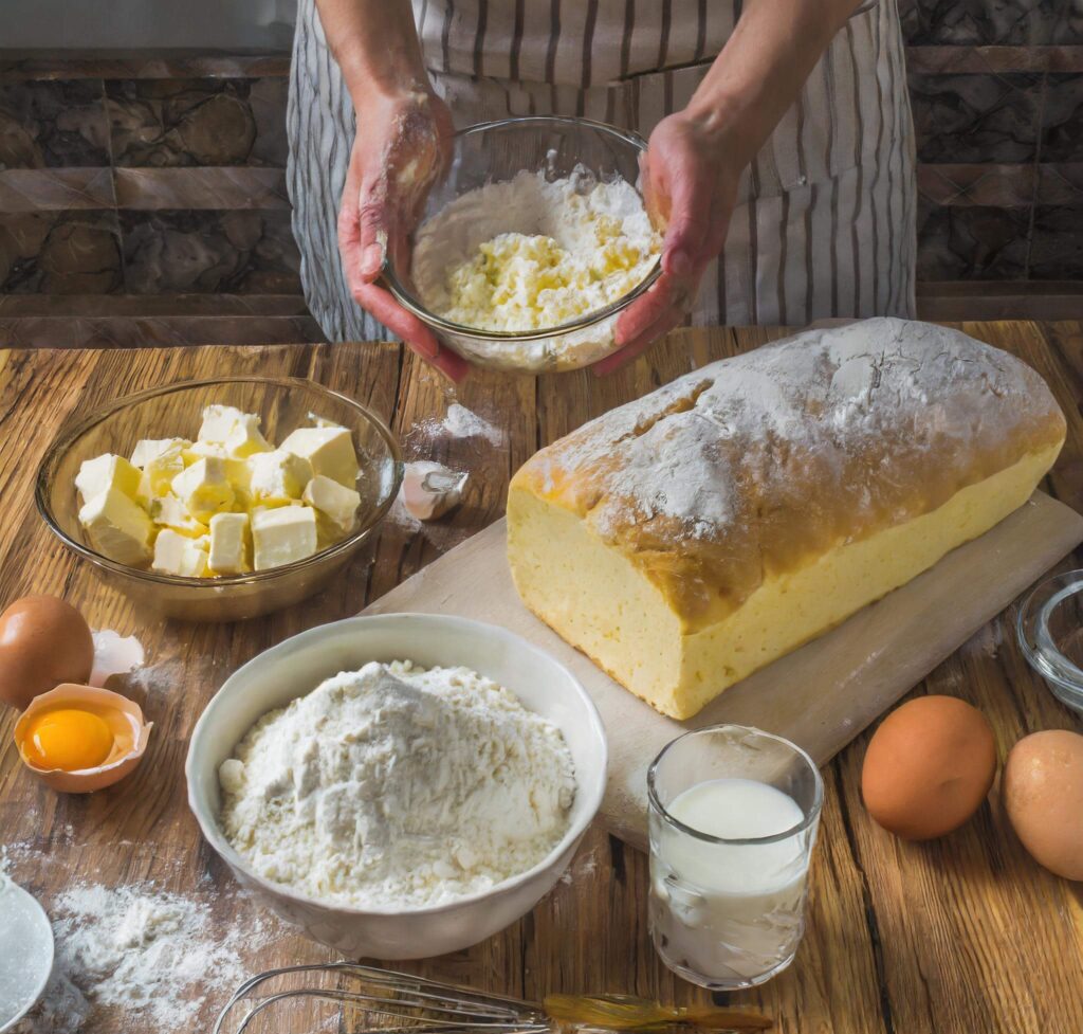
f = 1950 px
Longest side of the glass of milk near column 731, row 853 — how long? ~105 millimetres
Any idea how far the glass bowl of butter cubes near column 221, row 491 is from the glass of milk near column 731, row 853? ~321 millimetres
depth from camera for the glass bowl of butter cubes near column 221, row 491 ~936 millimetres
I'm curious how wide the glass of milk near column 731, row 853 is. ~63 millimetres
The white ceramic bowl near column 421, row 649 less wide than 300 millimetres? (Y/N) Y
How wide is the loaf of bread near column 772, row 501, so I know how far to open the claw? ~138 millimetres
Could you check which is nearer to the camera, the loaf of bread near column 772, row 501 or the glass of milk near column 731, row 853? the glass of milk
